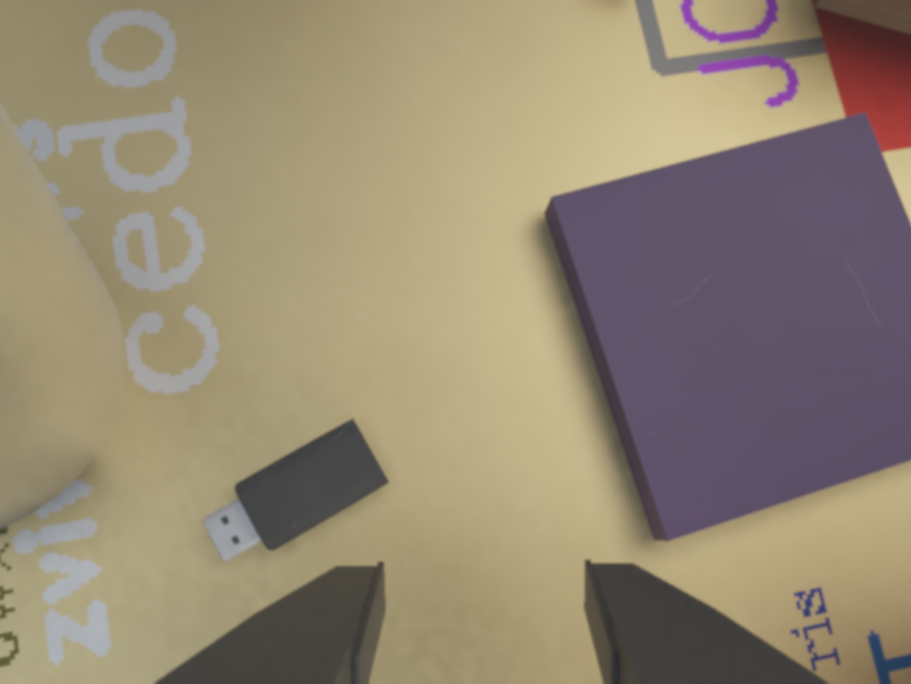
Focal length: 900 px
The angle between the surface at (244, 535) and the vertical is 89°.
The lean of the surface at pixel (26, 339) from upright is 8°.
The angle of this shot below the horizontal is 78°.
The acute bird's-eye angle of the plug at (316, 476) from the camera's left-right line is 30°.
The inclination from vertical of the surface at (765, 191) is 90°.
